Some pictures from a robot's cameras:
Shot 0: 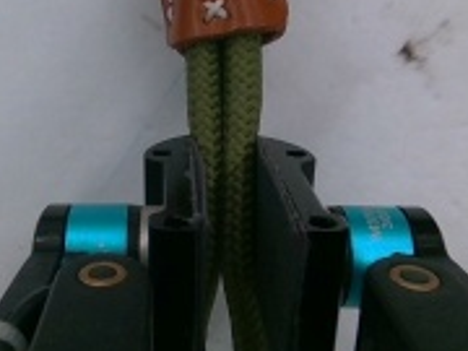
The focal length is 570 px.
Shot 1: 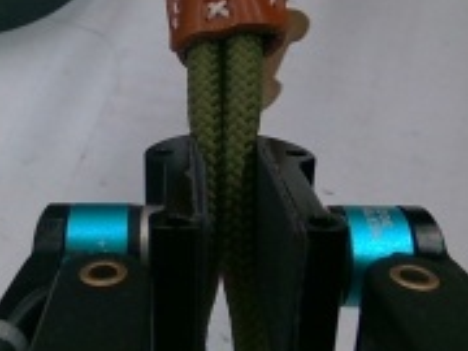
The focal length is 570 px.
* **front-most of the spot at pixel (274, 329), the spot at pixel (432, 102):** The spot at pixel (274, 329)
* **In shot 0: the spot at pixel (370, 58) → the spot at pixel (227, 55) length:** 4.9 cm
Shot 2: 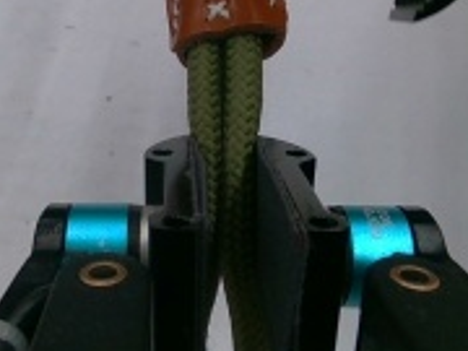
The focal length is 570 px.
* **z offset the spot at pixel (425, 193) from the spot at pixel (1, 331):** 18.5 cm
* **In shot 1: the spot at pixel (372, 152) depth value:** 26.6 cm
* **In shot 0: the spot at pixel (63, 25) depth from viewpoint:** 12.5 cm
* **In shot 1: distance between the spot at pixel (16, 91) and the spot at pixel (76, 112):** 3.3 cm
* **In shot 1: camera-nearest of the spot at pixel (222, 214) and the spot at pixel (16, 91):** The spot at pixel (222, 214)
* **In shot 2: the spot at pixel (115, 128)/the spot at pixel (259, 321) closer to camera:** The spot at pixel (259, 321)
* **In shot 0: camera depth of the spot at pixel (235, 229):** 9.3 cm
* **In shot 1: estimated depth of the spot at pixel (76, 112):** 26.2 cm
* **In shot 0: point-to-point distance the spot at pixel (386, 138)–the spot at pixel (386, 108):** 0.7 cm
